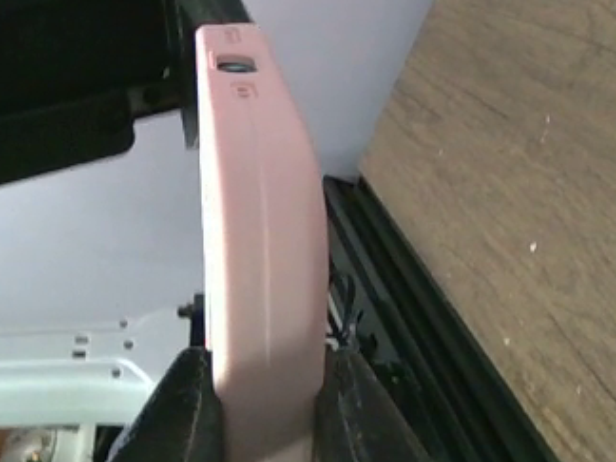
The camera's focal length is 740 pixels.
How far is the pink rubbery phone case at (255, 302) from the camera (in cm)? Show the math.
Physical span ≈ 1.2 cm
Edge pixels: (205, 304), (325, 300)
Span in the image = √((325 − 205)² + (304 − 300)²) = 120 px
Depth = focal length × physical span / span in the image = 740 × 1.2 / 120 = 7.4 cm
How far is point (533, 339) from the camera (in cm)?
39.9
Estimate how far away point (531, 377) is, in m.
0.389
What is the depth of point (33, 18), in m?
0.199
